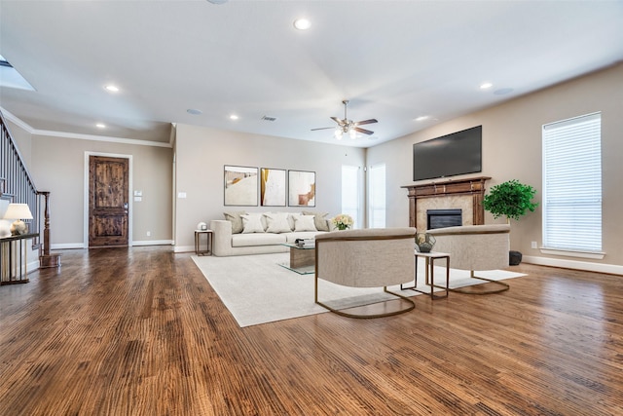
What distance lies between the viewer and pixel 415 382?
142 cm

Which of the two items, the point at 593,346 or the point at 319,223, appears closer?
the point at 593,346

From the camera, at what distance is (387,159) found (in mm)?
7965

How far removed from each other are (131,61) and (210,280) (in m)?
2.98

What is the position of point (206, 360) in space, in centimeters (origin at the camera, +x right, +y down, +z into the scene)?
(-58, 85, 162)

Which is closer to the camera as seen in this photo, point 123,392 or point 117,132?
point 123,392

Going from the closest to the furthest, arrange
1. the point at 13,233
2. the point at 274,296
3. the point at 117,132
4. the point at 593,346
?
the point at 593,346 < the point at 274,296 < the point at 13,233 < the point at 117,132

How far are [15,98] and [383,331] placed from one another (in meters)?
6.92

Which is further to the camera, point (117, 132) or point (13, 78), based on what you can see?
point (117, 132)

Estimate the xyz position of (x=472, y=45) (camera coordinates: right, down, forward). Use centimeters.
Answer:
(187, -188, 339)

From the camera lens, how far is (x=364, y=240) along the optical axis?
2.31 meters

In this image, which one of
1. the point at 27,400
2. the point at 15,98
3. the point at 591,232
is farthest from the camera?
the point at 15,98

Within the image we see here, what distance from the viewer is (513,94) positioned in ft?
16.1

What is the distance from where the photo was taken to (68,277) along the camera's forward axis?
3854 millimetres

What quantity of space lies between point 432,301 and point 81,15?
4.42 metres

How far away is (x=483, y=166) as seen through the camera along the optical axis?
5641 millimetres

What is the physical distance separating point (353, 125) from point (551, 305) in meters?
3.60

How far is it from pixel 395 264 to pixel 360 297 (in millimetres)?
666

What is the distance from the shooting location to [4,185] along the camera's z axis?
374cm

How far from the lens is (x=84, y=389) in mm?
1358

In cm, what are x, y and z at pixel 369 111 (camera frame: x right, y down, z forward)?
(112, -186, 563)

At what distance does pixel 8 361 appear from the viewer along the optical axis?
1609 millimetres

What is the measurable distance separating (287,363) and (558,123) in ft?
17.9
